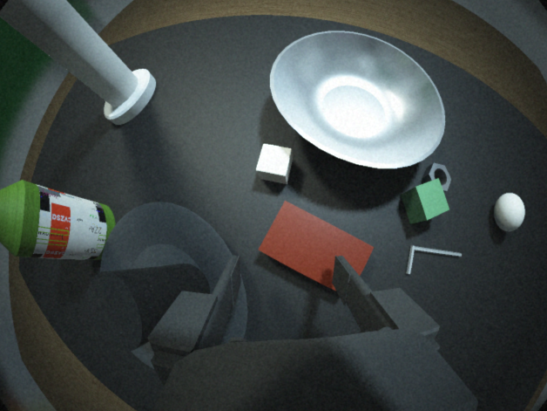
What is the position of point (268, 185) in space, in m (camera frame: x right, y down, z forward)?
(-0.004, -0.017, 0.180)

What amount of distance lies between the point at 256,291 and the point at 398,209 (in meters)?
0.143

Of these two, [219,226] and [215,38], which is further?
[215,38]

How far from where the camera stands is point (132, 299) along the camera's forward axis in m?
0.079

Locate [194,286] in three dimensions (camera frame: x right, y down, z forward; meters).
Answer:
(-0.059, 0.061, 0.141)

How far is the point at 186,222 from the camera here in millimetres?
166

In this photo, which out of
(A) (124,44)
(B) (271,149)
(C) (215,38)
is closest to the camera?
(B) (271,149)

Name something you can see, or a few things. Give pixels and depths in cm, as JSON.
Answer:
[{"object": "cube", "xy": [425, 202], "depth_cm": 13.5}, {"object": "hex key", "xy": [428, 250], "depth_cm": 14.9}, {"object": "nut", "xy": [439, 173], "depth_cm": 15.8}, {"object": "block", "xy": [312, 244], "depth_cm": 14.6}, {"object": "cylinder", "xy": [139, 300], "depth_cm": 8.2}, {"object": "bowl", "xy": [358, 99], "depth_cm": 18.3}]

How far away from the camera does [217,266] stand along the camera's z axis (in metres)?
0.160

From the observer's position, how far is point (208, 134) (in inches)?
7.79

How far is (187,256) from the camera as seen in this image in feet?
0.567

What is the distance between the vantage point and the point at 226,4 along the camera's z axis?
4.794ft

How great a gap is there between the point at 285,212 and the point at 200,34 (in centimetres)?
31.9

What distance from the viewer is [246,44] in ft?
0.727

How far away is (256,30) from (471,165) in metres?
0.334

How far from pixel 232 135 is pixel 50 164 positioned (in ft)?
1.395

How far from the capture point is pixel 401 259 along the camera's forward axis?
15.5cm

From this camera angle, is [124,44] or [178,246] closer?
[178,246]
